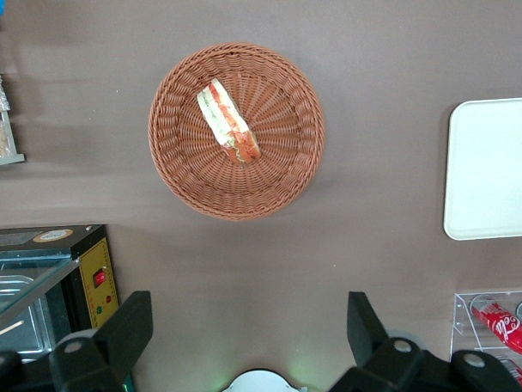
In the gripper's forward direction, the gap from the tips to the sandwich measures 354 millimeters.
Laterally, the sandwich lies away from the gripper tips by 58 millimeters to the left.
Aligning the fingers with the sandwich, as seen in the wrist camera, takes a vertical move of 98 millimeters up.
